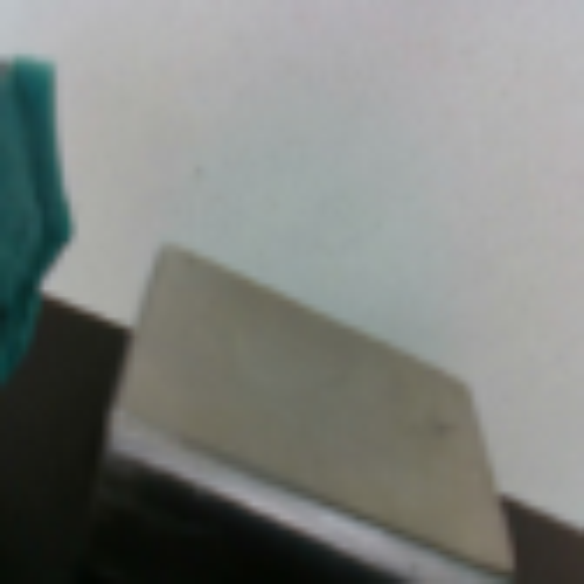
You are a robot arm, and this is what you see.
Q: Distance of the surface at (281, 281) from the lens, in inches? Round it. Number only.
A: 16
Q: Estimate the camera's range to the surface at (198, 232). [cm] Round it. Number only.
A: 40
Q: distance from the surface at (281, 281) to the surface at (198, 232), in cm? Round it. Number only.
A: 7
